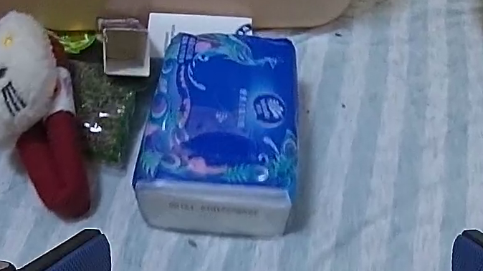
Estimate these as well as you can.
Along the horizontal axis of the image, is the green packet left or right of the blue tissue pack?
[A] right [B] left
-> [B] left
Toward the blue tissue pack: must the small white box seen at column 127, row 50 shift left or right in the frame?
[A] right [B] left
-> [A] right
Is the blue tissue pack narrow enough to fit between gripper fingers opened all the way to 10 cm?
[A] No [B] Yes
-> [B] Yes
